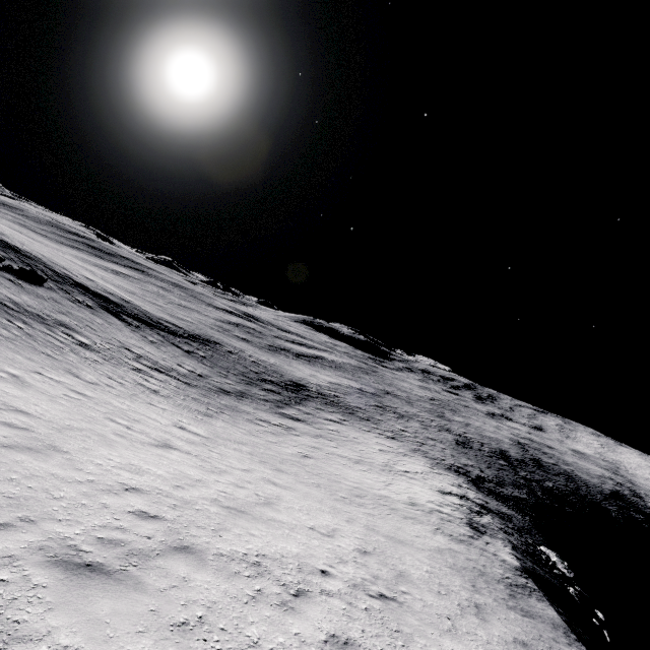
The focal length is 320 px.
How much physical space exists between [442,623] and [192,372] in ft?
83.8

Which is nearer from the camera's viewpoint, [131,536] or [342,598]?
[131,536]

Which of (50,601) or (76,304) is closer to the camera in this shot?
(50,601)

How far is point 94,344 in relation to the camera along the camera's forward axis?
2133 centimetres

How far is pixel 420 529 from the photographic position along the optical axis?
1344cm

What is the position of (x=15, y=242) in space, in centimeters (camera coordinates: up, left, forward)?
(825, 3081, 3238)

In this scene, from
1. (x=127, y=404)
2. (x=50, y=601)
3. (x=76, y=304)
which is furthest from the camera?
(x=76, y=304)

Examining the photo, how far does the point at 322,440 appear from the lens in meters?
24.8

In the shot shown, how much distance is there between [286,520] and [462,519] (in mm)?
13325

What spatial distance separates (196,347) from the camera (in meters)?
36.6

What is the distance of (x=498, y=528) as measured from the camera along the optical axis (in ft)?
64.7

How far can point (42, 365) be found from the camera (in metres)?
13.4

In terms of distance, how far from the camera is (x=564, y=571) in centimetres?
1839

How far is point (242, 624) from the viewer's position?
464 cm

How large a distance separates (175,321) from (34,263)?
16.4m

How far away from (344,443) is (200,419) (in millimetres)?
12810

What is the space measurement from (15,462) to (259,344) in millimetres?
56300

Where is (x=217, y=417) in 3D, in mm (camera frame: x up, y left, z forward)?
(-5594, 6450, 19562)

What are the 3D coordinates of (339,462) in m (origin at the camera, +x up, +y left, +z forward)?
(-8.57, -0.92, 20.25)

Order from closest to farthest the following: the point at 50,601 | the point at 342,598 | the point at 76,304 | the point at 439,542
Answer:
the point at 50,601 < the point at 342,598 < the point at 439,542 < the point at 76,304

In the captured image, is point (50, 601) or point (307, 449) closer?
point (50, 601)

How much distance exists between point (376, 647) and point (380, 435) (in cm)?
2927

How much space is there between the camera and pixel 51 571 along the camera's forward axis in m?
4.10
